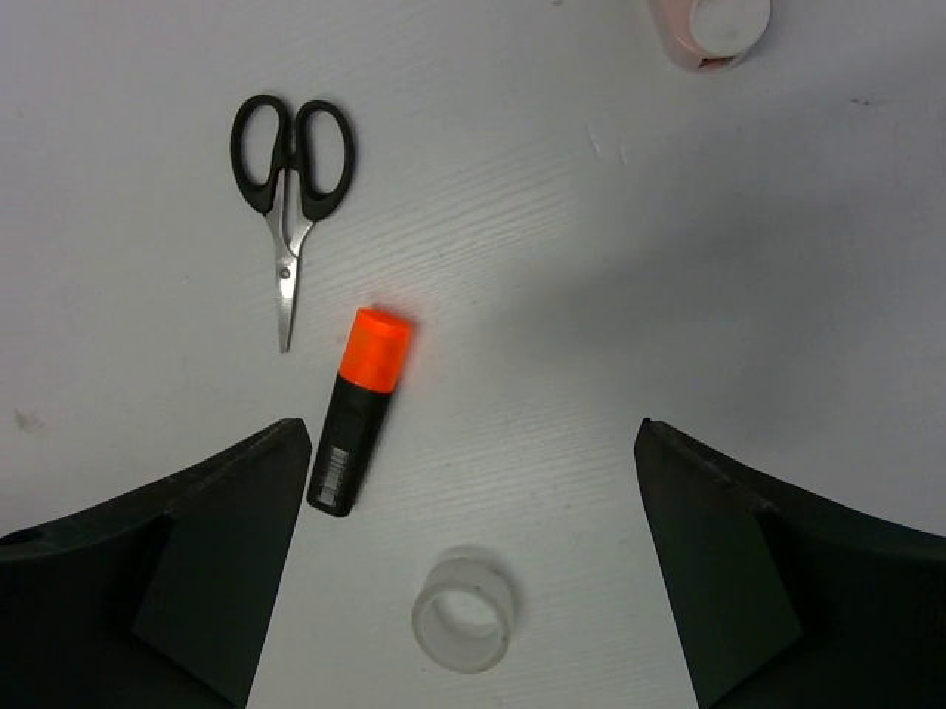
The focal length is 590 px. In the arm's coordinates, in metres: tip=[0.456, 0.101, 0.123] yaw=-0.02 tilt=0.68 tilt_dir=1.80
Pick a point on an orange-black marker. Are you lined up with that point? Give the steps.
Orange-black marker: at (379, 338)
Spot straight below the gripper: (523, 347)
Gap right in the picture ~ -0.062 m
Gap up in the picture ~ 0.005 m
Picture right, in the arm's axes = (cos(yaw), sin(yaw)) = (cos(-0.02), sin(-0.02)) = (1.000, -0.020)
Picture up, in the arm's axes = (-sin(yaw), cos(yaw)) = (0.020, 1.000)
Move = gap right * picture right + gap up * picture up = -0.062 * (1.000, -0.020) + 0.005 * (0.020, 1.000) = (-0.062, 0.006) m
Target = tip + move = (0.456, 0.101) + (-0.062, 0.006) = (0.394, 0.107) m
Distance to move = sqrt((-0.062)**2 + 0.006**2) = 0.062 m
Lined up (within 0.02 m)? 0.062 >= 0.02, so no
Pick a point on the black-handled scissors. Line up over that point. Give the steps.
Black-handled scissors: at (293, 154)
Spot straight below the gripper: (523, 347)
Gap right in the picture ~ -0.103 m
Gap up in the picture ~ 0.085 m
Picture right, in the arm's axes = (cos(yaw), sin(yaw)) = (cos(-0.02), sin(-0.02)) = (1.000, -0.020)
Picture up, in the arm's axes = (-sin(yaw), cos(yaw)) = (0.020, 1.000)
Move = gap right * picture right + gap up * picture up = -0.103 * (1.000, -0.020) + 0.085 * (0.020, 1.000) = (-0.101, 0.087) m
Target = tip + move = (0.456, 0.101) + (-0.101, 0.087) = (0.355, 0.188) m
Distance to move = sqrt((-0.101)**2 + 0.087**2) = 0.133 m
Lined up already (within 0.02 m)? 0.133 >= 0.02, so no
